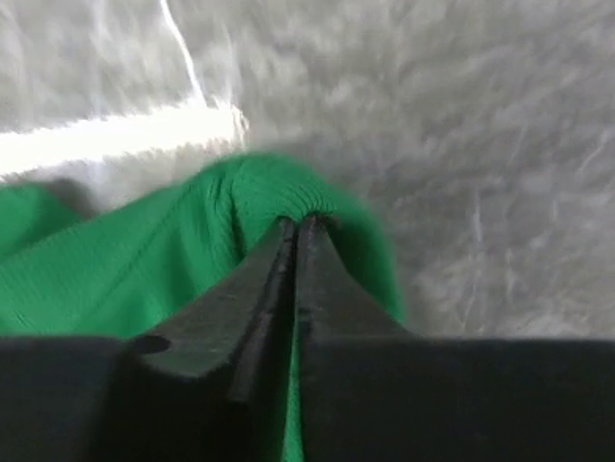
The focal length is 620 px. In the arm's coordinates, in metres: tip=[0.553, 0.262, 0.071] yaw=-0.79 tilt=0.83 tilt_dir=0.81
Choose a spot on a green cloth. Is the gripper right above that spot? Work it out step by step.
Green cloth: pixel (0, 260)
Going straight down, the gripper lands at: (304, 216)
Error right in the image ≈ -0.097 m
Error up in the image ≈ -0.017 m
Image right, in the arm's axes = (cos(yaw), sin(yaw)) = (cos(-0.79), sin(-0.79)) = (0.704, -0.710)
Image up, in the arm's axes = (-sin(yaw), cos(yaw)) = (0.710, 0.704)
Move = error right × image right + error up × image up = -0.097 × (0.704, -0.710) + (-0.017) × (0.710, 0.704) = (-0.080, 0.057) m
Goal = tip + move = (0.553, 0.262) + (-0.080, 0.057) = (0.473, 0.319) m
Distance to move = √((-0.080)² + 0.057²) = 0.098 m
Lined up (within 0.02 m)? 0.098 ≥ 0.02, so no
